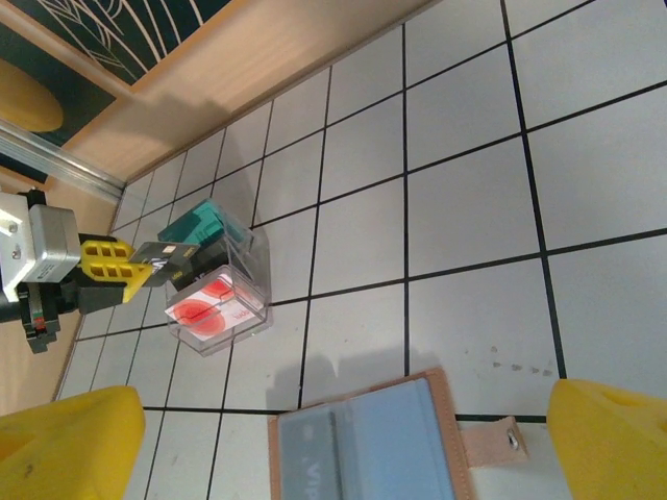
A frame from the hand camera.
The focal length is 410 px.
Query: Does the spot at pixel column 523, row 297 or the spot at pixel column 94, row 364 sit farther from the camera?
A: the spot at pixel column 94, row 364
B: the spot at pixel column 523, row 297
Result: A
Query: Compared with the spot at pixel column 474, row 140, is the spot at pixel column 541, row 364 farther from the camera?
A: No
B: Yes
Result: A
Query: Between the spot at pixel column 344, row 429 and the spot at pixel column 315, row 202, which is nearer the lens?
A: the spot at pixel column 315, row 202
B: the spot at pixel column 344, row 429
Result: B
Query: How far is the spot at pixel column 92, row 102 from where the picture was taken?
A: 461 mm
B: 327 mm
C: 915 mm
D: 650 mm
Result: D
